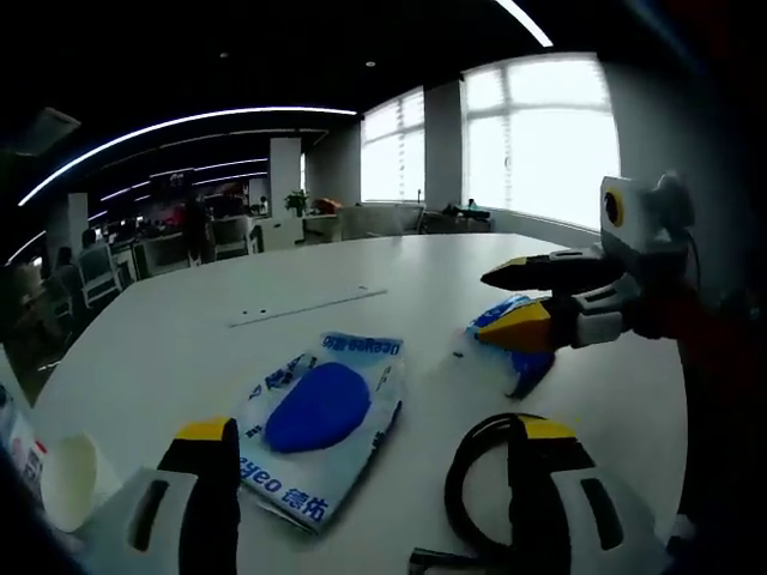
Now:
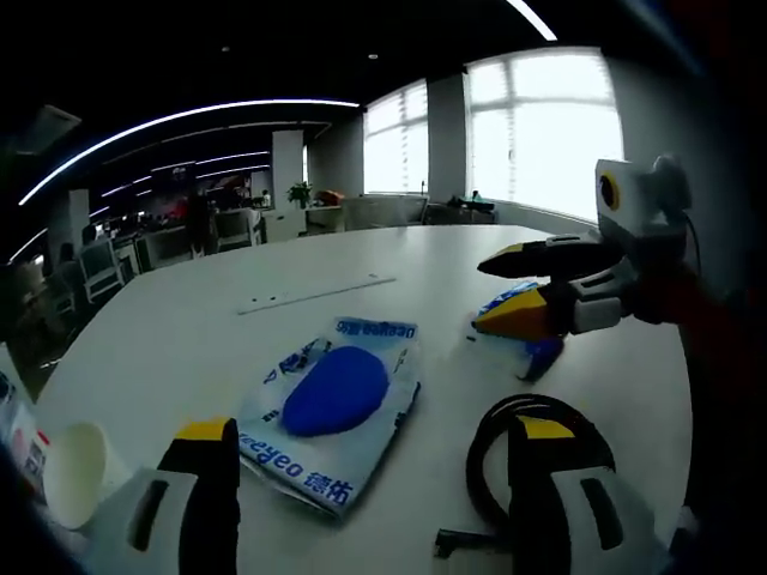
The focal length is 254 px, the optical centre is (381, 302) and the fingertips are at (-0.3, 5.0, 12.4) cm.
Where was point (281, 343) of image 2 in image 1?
[268, 357]
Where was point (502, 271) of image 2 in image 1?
[504, 283]
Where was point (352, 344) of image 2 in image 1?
[337, 360]
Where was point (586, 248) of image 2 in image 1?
[589, 263]
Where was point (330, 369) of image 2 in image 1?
[314, 385]
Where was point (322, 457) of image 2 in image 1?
[302, 473]
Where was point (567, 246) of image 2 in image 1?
[570, 261]
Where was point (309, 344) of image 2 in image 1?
[295, 359]
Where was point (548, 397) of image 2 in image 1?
[534, 415]
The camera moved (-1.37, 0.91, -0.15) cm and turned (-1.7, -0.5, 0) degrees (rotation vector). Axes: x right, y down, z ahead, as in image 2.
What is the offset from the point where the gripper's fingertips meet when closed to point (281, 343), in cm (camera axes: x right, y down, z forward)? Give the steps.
Same point in image 1: (268, 357)
Lens distortion: too large to triangulate
Depth ≈ 29.2 cm
Right of the camera ≈ -12.4 cm
Down from the camera ≈ 4.9 cm
Offset = (right, down, depth) - fingertips = (-12.4, 4.9, 29.2) - (-0.3, 5.0, 12.4) = (-12.1, -0.1, 16.8) cm
If I closed now, would that point be between the fingertips? no
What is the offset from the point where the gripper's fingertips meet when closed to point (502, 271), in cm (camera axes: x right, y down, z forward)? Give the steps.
Same point in image 1: (504, 283)
Lens distortion: too large to triangulate
Depth ≈ 21.1 cm
Right of the camera ≈ 11.0 cm
Down from the camera ≈ -2.9 cm
Offset = (right, down, depth) - fingertips = (11.0, -2.9, 21.1) - (-0.3, 5.0, 12.4) = (11.3, -7.9, 8.7) cm
If I closed now, would that point be between the fingertips? no
